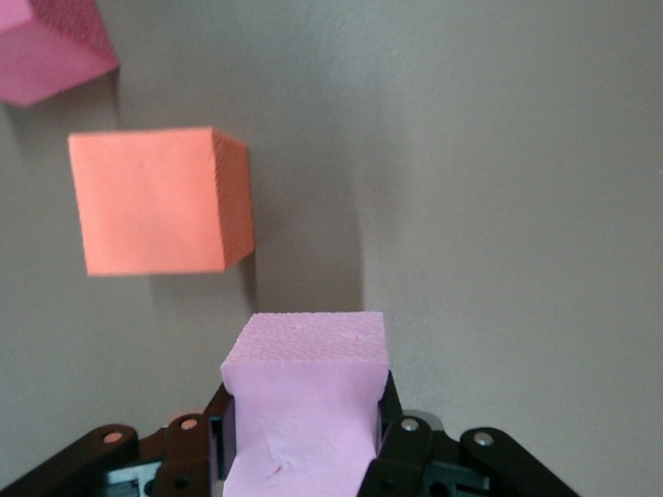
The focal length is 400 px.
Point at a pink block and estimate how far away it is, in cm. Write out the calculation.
Pixel: (305, 375)
Edge pixels: (235, 404), (376, 404)
Size in the image = 376 - 235 = 141 px
Real size ≈ 4.7 cm
Depth = focal length · real size / size in the image = 400 · 4.7 / 141 = 13.3 cm
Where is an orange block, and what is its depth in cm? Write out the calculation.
Pixel: (164, 194)
Edge pixels: (158, 130), (165, 272)
Size in the image = √((165 - 158)² + (272 - 130)²) = 142 px
Real size ≈ 6.0 cm
Depth = focal length · real size / size in the image = 400 · 6.0 / 142 = 16.9 cm
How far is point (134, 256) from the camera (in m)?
0.174
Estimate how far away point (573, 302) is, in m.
0.232
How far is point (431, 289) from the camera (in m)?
0.233
